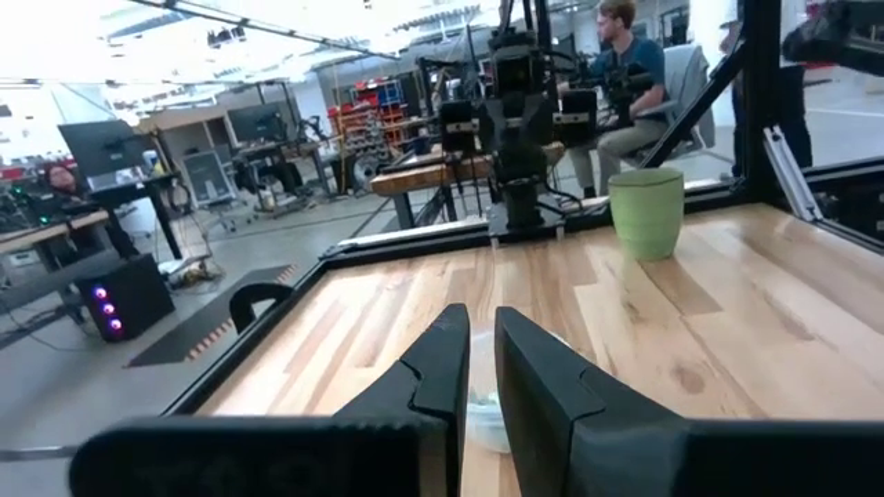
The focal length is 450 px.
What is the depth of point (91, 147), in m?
3.263
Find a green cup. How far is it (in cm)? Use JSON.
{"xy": [645, 188], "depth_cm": 54.0}
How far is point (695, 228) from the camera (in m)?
0.647
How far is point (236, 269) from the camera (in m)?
3.508
